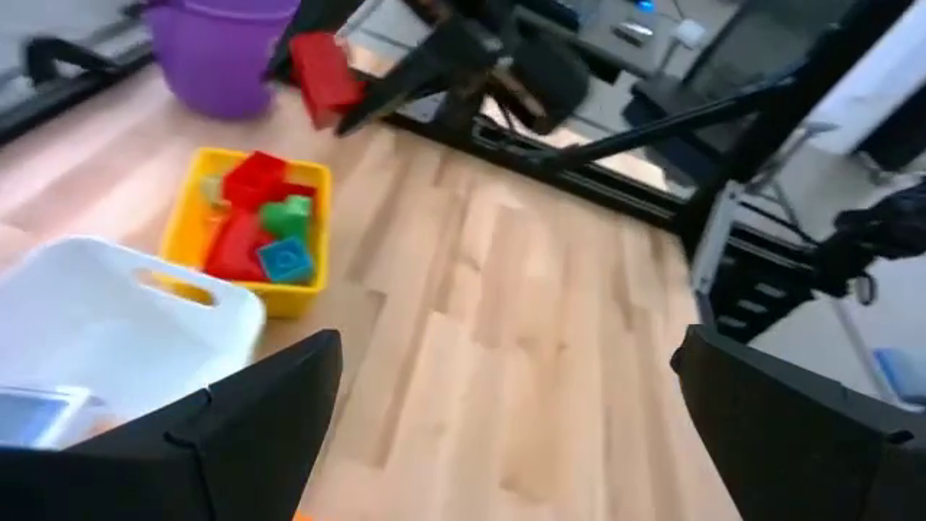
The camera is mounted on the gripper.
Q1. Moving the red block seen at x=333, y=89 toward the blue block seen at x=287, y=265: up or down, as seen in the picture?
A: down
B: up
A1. A

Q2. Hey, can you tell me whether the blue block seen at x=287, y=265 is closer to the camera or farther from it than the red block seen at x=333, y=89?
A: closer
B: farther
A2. B

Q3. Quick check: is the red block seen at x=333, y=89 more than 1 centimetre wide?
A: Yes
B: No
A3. A

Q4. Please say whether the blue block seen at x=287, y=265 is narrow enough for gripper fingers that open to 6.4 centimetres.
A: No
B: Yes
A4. B

